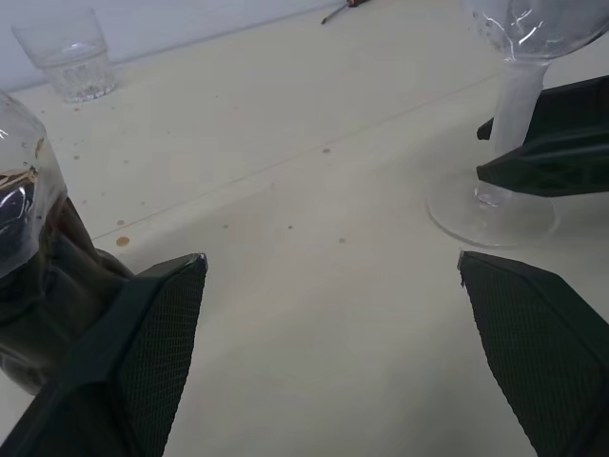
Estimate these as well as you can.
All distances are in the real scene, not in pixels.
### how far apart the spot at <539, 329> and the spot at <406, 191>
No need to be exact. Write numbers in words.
eighteen centimetres

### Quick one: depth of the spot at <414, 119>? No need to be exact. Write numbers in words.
thirty-one centimetres

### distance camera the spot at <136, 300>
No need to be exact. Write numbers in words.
seven centimetres

